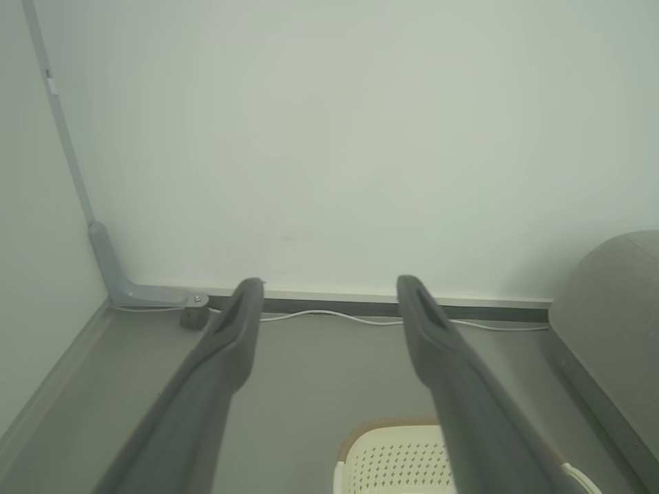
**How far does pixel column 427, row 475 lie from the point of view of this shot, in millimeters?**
479

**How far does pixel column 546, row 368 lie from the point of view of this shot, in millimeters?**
725

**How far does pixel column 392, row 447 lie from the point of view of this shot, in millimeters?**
449

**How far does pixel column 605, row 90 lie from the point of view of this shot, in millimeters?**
573

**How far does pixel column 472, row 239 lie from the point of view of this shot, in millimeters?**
738

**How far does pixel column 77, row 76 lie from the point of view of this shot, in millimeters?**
553

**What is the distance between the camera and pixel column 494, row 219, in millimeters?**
714

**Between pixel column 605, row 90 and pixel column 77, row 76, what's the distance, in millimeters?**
907

